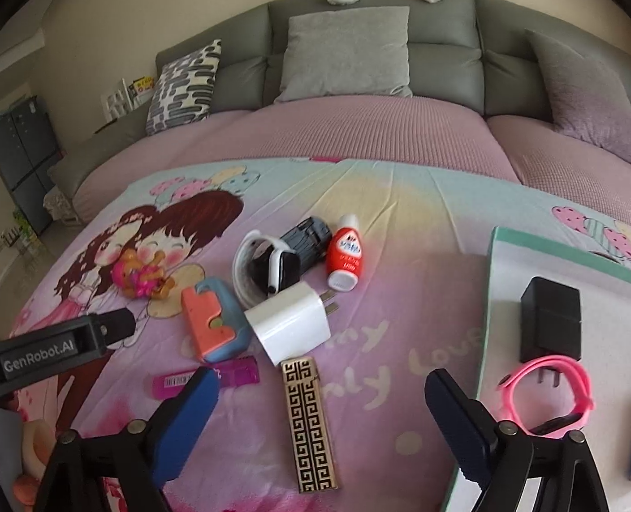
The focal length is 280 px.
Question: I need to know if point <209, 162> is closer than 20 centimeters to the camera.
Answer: no

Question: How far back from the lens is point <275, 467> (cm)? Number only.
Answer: 11.7

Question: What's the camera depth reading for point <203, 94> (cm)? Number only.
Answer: 89.2

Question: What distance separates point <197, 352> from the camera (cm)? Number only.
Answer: 16.4

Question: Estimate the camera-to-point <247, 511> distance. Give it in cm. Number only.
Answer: 9.7

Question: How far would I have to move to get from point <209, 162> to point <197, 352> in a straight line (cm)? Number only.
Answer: 43.6

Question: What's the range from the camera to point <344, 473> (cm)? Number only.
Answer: 11.0

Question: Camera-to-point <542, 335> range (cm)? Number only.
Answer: 11.2

